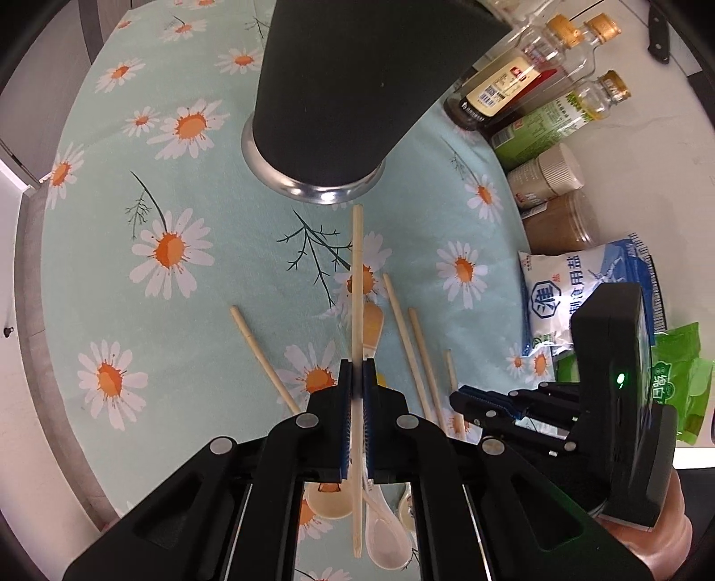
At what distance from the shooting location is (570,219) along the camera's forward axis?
0.702 ft

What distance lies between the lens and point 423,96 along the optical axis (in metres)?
0.11

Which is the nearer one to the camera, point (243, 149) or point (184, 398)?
point (184, 398)

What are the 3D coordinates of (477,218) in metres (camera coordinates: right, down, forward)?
(0.118, -0.081, 0.249)

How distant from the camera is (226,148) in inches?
6.62

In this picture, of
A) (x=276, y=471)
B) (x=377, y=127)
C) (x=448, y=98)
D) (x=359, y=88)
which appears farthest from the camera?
(x=448, y=98)

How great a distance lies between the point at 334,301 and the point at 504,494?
156 millimetres

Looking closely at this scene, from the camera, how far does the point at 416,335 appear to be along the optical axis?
206 mm

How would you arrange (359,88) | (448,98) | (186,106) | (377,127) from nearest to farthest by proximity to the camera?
(359,88)
(377,127)
(186,106)
(448,98)

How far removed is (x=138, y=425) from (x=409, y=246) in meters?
0.24

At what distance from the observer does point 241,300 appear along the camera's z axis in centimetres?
16.4

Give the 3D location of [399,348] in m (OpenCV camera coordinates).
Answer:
(0.029, 0.036, 0.200)

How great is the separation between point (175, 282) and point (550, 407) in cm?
26.6

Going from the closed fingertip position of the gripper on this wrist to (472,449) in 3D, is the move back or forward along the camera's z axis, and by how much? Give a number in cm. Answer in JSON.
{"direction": "back", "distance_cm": 6.2}

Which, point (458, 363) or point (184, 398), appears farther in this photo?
point (458, 363)

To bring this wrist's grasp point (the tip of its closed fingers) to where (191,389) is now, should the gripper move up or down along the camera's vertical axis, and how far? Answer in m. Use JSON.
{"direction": "down", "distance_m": 0.022}

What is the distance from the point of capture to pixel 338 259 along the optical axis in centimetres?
19.1

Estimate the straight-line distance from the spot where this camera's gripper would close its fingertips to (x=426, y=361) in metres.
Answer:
0.09

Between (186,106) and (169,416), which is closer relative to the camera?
(169,416)

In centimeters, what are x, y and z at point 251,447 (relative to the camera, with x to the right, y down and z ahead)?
(-3.2, 4.4, 6.9)

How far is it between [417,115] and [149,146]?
0.20 metres

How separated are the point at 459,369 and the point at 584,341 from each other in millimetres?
149

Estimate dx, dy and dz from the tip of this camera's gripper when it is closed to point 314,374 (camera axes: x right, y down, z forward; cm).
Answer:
(-2.9, 1.5, 4.5)

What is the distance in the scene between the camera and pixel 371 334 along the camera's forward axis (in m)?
0.18

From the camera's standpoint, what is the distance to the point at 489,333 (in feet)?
0.78

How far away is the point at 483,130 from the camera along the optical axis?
28.0 centimetres

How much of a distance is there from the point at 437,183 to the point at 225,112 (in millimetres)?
201
